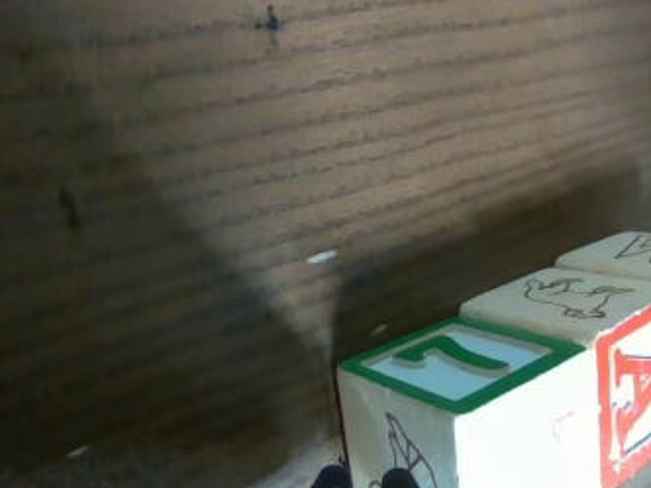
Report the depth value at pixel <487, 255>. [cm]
Pixel <487, 255> sits about 12.6cm away.

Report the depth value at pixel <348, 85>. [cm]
Pixel <348, 85> sits about 10.4cm away.

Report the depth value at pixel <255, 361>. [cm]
Pixel <255, 361> sits about 9.9cm away.

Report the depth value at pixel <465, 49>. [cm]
Pixel <465, 49> sits about 11.8cm away.

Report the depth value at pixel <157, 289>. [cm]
Pixel <157, 289> sits about 8.9cm away.

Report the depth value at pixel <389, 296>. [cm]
Pixel <389, 296> sits about 11.3cm away.

